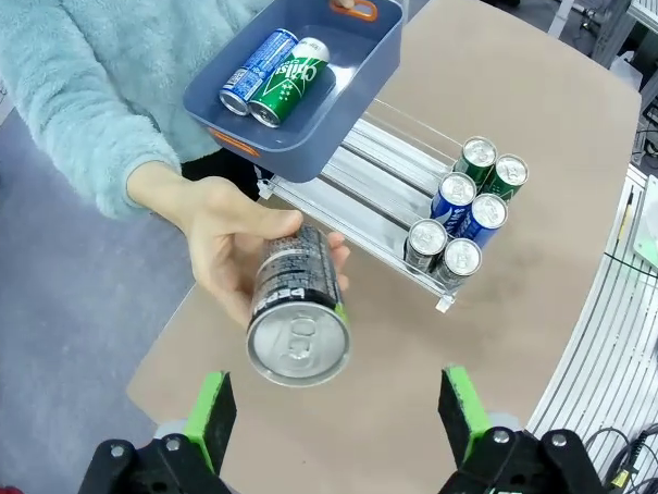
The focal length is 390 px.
need distance pixel (615, 427) to pixel (431, 254)
Measure in cm. -> 61.9 cm
Need the farther of pixel (494, 310) and pixel (431, 254) from the camera. -> Pixel (494, 310)
How far do you reckon pixel (494, 310) is from pixel (427, 226) (cm)? -> 20.6 cm
Please compute the straight-line distance between pixel (325, 478) and pixel (110, 193). Measure in cm. -> 50.3 cm
how far behind pixel (427, 226), depth-wise, is pixel (615, 427) (cm)? -> 9.8 cm
I need to know: is pixel (427, 79) over 100 cm from the camera? -> No
Depth reading at pixel (325, 478) (cm)? -> 53.8 cm
How far away does pixel (110, 193) sit from the point where this was shot (cm)? -> 33.5 cm
